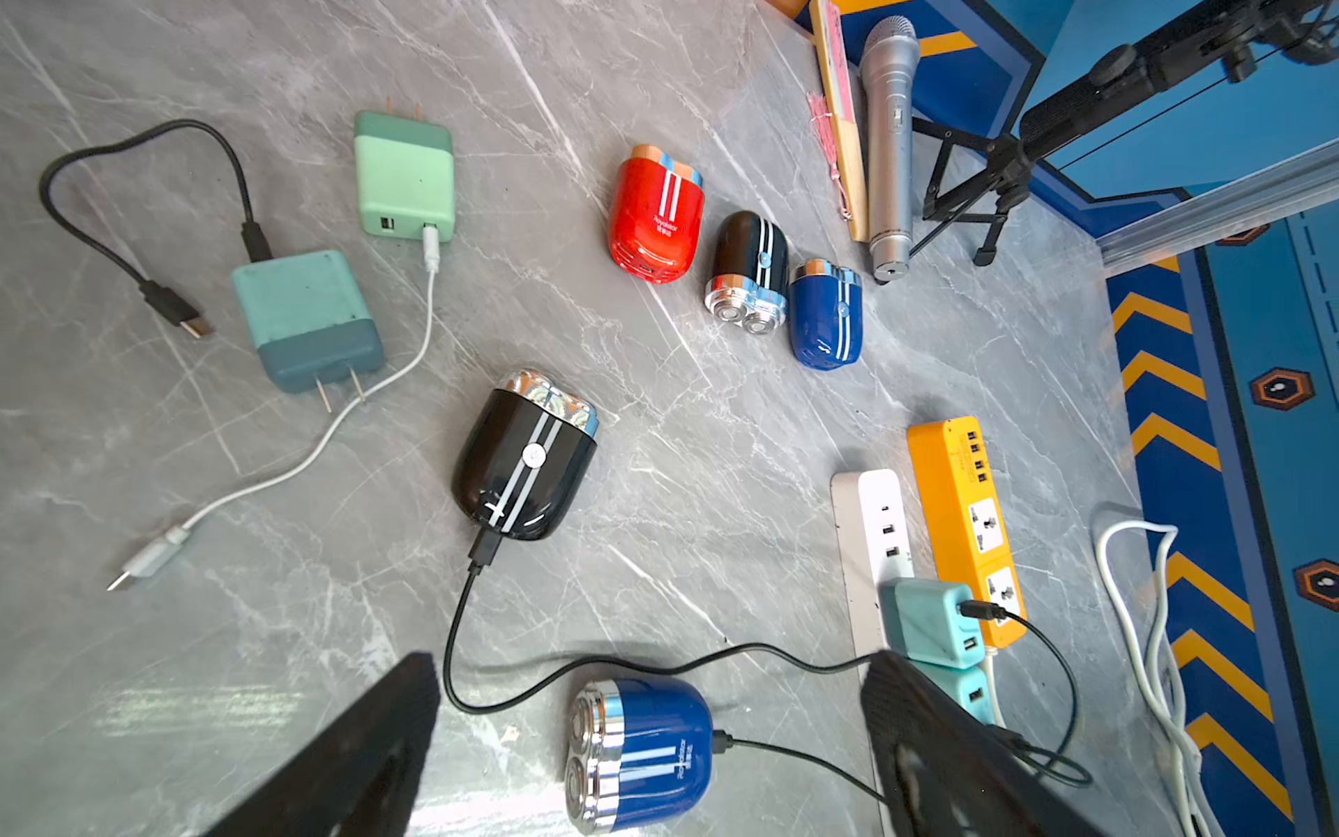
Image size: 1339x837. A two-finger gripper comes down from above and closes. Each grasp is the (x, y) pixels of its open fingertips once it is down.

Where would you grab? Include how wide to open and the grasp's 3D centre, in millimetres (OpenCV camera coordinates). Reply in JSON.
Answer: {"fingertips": [[232, 364], [398, 319]], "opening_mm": 63, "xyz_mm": [-146, -29, 205]}

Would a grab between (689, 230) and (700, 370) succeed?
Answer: No

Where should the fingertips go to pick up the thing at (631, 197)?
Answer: [[586, 159], [709, 226]]

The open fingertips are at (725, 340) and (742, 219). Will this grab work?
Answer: Yes

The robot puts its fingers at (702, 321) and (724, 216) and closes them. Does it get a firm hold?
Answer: Yes

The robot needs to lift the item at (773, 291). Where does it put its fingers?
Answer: [[702, 228], [770, 340]]

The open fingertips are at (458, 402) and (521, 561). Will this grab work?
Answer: Yes

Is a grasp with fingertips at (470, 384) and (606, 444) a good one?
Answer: Yes

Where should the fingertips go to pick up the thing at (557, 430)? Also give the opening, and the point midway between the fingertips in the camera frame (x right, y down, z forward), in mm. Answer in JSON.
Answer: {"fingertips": [[423, 471], [569, 541]], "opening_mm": 75, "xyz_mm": [-74, 43, 225]}

